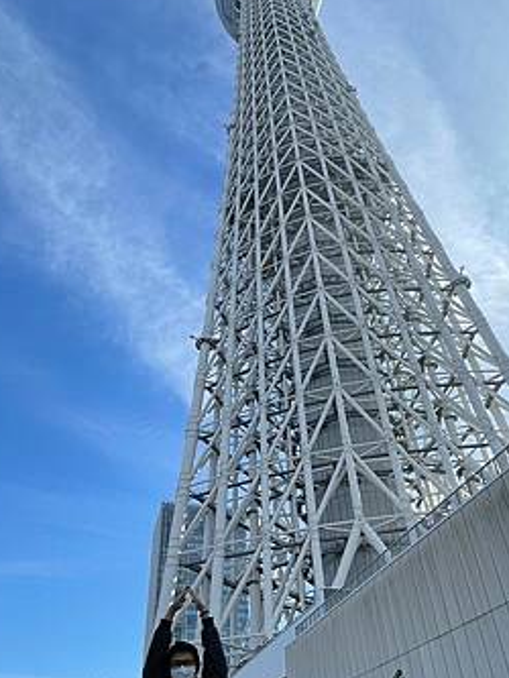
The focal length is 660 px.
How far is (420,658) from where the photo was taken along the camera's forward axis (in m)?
16.3

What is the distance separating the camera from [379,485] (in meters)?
32.3

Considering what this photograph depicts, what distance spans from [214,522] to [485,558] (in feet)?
93.8

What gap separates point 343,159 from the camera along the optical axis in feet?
172

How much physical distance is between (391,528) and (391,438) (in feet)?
15.6

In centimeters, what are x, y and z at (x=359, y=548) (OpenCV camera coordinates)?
(556, 1102, 3382)

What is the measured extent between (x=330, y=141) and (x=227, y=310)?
15.1 meters

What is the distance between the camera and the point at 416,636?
16.7 metres

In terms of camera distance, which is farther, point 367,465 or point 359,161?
point 359,161

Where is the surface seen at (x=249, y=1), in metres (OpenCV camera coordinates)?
(-0.64, -35.85, 78.76)

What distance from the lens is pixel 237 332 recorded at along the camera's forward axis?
49.9 m

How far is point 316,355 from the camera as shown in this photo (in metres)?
40.4

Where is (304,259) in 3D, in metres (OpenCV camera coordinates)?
(3.56, -5.46, 49.22)

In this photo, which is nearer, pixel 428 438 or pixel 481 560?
pixel 481 560

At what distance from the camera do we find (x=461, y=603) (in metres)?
15.1

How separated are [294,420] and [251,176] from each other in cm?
2444

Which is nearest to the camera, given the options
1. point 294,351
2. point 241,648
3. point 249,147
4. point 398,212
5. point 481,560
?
point 481,560

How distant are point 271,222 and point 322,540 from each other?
25451mm

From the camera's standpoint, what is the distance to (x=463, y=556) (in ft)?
50.3

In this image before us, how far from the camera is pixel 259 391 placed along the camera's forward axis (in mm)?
42826

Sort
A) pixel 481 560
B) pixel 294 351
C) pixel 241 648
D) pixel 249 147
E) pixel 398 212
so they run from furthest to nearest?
1. pixel 249 147
2. pixel 398 212
3. pixel 294 351
4. pixel 241 648
5. pixel 481 560

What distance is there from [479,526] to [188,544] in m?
37.2
